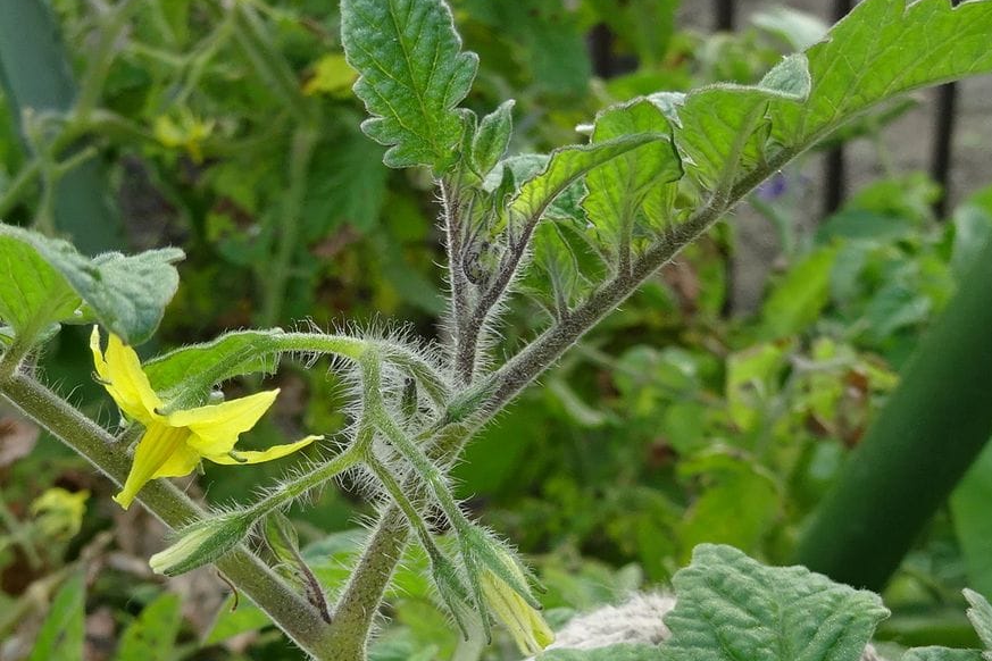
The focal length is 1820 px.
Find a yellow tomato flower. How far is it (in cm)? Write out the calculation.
Pixel: (177, 424)
Endpoints: (96, 377), (273, 459)
Apparent size = √((273 - 96)² + (459 - 377)²) = 195 px
True size ≈ 1.7 cm
Distance from the camera = focal length · true size / apparent size = 1820 · 1.7 / 195 = 15.9 cm
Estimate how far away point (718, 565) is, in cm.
19.7
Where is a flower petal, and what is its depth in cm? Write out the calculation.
Pixel: (263, 452)
Endpoints: (209, 459), (321, 438)
Apparent size = √((321 - 209)² + (459 - 438)²) = 114 px
True size ≈ 1.1 cm
Distance from the camera = focal length · true size / apparent size = 1820 · 1.1 / 114 = 17.6 cm
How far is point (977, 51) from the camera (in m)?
0.163
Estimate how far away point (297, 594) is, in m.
0.193
